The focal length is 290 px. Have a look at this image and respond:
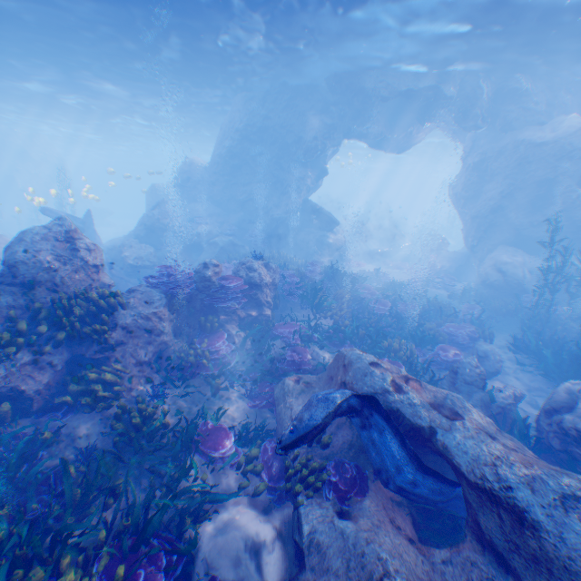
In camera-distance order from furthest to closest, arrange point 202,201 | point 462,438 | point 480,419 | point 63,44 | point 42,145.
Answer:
point 42,145 → point 202,201 → point 63,44 → point 480,419 → point 462,438

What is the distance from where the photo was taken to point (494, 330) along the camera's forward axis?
46.9 ft

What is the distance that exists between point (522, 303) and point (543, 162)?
797 centimetres

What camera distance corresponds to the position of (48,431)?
586cm

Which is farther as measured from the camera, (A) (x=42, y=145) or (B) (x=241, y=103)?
(A) (x=42, y=145)

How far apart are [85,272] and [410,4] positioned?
1484 centimetres

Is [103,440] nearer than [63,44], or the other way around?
[103,440]

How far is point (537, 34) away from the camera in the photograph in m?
12.5

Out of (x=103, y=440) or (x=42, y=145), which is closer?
(x=103, y=440)

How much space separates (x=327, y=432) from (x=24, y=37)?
2279 cm

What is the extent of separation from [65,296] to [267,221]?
16.6 metres

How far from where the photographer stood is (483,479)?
4.38 metres

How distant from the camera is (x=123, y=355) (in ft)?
25.1

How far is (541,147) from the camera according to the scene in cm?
1586

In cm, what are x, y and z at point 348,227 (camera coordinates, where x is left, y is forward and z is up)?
(-743, 3744, 813)

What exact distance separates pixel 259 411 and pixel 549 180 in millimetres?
19511

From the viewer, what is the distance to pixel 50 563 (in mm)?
3984

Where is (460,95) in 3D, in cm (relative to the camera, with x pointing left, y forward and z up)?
(-989, 1688, 1131)

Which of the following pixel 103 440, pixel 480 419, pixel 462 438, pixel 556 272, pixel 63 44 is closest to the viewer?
pixel 462 438

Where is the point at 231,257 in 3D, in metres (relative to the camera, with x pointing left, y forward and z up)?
(3.81, 18.92, 2.16)

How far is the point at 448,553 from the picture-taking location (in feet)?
14.8

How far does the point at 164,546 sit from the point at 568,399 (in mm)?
8899

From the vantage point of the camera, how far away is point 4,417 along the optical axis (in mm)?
6039
